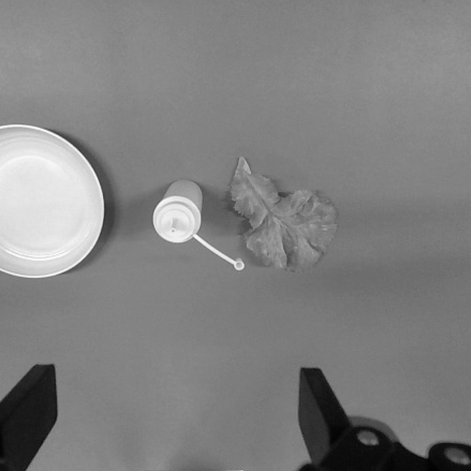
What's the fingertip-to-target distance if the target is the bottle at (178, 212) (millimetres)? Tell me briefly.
Close to 244 mm.
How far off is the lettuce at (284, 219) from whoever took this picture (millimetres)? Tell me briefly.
I'd estimate 537 mm.
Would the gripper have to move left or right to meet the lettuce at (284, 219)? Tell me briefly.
I'm going with right.
